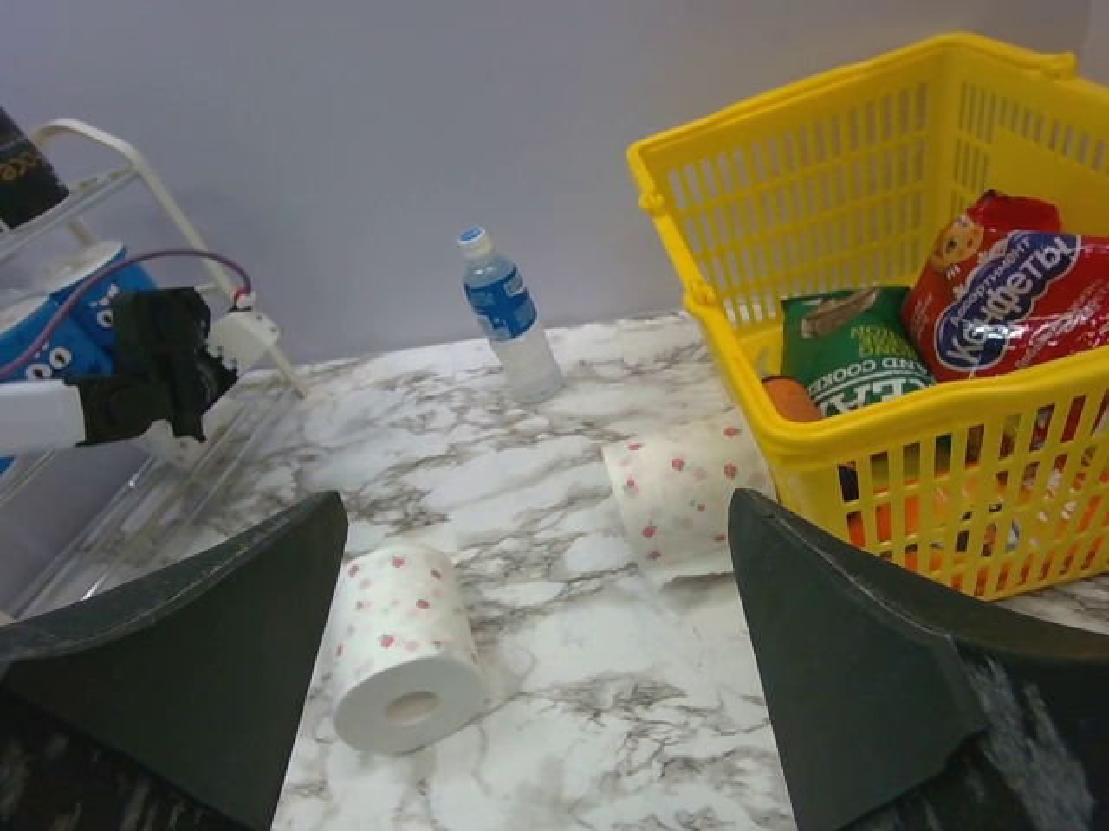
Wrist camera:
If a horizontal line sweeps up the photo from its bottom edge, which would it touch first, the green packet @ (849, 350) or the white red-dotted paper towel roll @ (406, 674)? the white red-dotted paper towel roll
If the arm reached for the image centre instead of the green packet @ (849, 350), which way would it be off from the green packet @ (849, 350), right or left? left
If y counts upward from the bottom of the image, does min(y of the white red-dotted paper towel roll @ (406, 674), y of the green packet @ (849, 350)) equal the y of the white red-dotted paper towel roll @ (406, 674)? yes
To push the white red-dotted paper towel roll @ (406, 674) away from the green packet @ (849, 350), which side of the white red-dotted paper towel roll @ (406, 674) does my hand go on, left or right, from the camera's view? right
